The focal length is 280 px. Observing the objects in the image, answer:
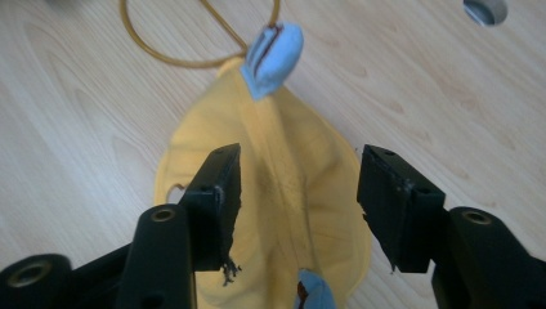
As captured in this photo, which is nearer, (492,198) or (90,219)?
(90,219)

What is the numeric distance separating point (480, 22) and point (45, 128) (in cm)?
44.9

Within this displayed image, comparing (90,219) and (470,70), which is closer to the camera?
(90,219)

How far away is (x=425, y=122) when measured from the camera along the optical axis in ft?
0.88

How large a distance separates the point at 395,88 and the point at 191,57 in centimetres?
20.4

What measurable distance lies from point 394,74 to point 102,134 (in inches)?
11.17

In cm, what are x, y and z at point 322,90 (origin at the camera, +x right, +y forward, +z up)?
(4.9, 27.1, 6.2)

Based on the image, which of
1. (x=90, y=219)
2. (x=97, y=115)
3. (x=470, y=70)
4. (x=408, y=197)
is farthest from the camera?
(x=470, y=70)

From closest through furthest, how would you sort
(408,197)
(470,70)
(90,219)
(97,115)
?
(408,197), (90,219), (97,115), (470,70)

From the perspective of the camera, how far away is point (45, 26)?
0.27m

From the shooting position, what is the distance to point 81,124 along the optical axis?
249mm

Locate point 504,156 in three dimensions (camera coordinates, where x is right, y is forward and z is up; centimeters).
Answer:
(22.3, 26.6, -0.1)

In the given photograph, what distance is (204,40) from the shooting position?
276mm

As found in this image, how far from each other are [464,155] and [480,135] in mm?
28

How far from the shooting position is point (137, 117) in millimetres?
253

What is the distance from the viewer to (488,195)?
10.08 inches

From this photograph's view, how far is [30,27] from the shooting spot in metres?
0.27

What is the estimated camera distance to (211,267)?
0.249 feet

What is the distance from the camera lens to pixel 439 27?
296mm

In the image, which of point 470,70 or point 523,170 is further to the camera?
point 470,70

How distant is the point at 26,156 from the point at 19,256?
8.3 cm

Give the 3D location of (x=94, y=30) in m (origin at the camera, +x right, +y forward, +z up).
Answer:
(-0.173, 0.271, 0.122)

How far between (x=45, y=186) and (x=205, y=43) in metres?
0.19
